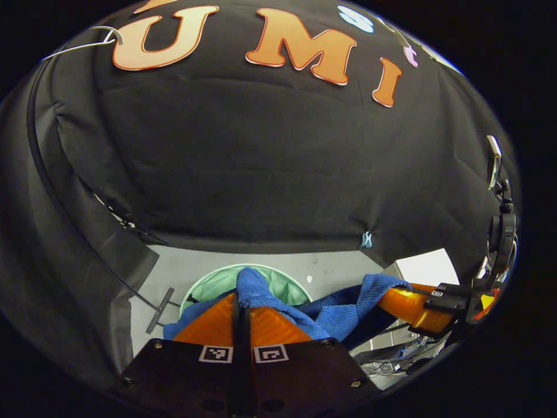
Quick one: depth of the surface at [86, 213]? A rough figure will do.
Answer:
42 centimeters
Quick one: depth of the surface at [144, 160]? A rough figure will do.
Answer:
51 centimeters
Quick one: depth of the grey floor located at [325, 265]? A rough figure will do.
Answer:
103 centimeters
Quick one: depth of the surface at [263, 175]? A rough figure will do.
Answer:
65 centimeters
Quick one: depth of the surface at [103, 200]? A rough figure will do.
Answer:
50 centimeters
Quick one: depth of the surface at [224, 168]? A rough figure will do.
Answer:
60 centimeters
